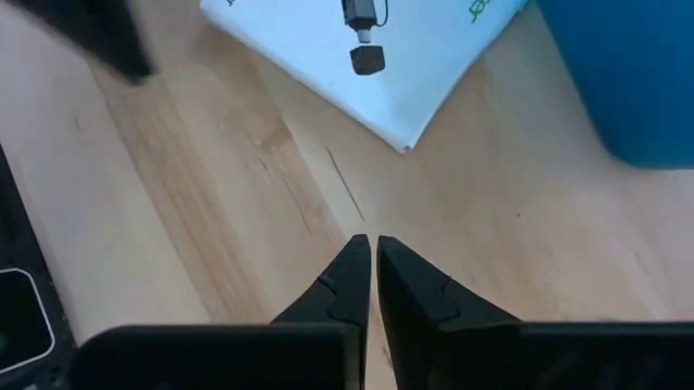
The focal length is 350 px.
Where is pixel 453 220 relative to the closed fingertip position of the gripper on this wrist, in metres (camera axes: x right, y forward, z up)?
(0.034, 0.037, 0.008)

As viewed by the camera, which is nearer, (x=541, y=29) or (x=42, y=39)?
(x=541, y=29)

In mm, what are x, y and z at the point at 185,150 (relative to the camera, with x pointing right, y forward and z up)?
(-78, 170, 22)

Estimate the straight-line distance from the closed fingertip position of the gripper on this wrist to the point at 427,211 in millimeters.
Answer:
47

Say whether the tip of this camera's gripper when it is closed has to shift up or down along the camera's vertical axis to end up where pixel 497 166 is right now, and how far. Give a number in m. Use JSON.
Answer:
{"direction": "up", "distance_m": 0.030}

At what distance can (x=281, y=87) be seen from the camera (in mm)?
164

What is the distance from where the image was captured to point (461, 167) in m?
0.15

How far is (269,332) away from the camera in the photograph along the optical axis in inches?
1.38

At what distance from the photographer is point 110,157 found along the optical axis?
0.18 meters

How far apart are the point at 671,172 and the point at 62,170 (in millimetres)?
278

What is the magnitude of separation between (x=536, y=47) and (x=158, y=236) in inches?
7.49

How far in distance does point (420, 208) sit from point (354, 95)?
0.06 metres

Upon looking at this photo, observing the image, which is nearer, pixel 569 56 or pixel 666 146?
pixel 666 146

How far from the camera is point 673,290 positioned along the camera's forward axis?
131mm

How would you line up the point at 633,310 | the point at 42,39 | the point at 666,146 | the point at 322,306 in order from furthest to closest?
the point at 42,39 > the point at 633,310 > the point at 666,146 > the point at 322,306

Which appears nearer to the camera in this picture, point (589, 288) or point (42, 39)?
point (589, 288)

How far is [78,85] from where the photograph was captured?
7.20 inches

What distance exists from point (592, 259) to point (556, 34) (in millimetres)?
91

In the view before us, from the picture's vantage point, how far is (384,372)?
146 mm

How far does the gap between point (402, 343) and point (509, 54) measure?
12.9 cm

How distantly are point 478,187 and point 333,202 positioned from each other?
6.2 centimetres

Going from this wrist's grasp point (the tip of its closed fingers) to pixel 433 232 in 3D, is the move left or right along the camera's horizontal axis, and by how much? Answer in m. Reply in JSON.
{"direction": "right", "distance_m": 0.026}

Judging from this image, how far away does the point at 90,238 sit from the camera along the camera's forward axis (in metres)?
0.17

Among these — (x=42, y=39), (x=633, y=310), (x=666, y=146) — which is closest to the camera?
(x=666, y=146)

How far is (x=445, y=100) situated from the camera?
0.15 metres

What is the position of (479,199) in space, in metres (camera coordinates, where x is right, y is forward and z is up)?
(0.055, 0.145, -0.002)

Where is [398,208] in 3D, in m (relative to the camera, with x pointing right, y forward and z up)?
(0.022, 0.151, -0.006)
